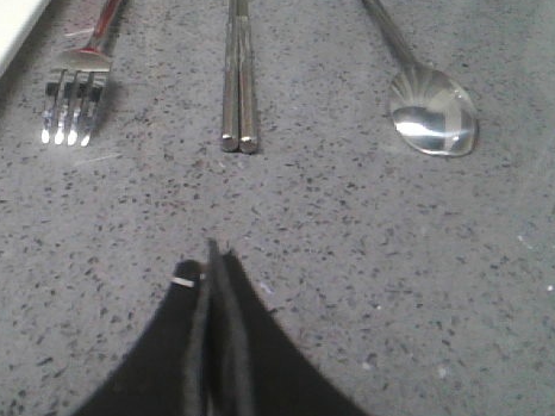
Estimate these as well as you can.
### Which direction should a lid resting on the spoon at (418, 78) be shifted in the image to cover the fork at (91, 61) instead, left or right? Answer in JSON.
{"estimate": "left"}

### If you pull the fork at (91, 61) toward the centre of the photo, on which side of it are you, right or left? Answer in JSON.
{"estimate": "right"}

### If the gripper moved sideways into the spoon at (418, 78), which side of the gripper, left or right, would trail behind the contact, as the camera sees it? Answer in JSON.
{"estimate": "left"}

